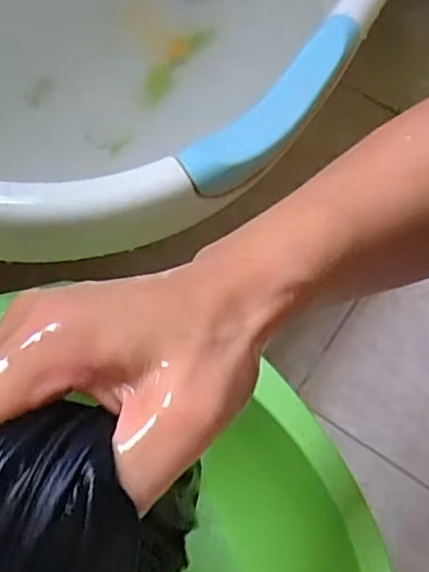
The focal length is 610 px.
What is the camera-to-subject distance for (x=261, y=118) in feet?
1.470

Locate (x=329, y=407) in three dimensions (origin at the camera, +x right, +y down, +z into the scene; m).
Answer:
(0.102, 0.113, 0.575)

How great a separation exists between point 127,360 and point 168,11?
0.676m

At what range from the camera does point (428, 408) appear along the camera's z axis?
607 mm

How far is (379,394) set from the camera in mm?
581

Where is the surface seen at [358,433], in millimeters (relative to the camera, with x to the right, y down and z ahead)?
(127, 136, 574)

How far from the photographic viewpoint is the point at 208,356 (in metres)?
0.181

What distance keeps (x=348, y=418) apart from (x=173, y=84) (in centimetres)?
42.3

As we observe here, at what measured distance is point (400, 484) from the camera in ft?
1.847

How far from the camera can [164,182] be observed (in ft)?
1.272

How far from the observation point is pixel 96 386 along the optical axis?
0.567ft

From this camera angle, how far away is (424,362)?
0.616m

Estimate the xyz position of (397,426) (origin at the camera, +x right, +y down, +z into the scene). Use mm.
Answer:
(162, 129, 579)

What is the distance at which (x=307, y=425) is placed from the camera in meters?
0.387
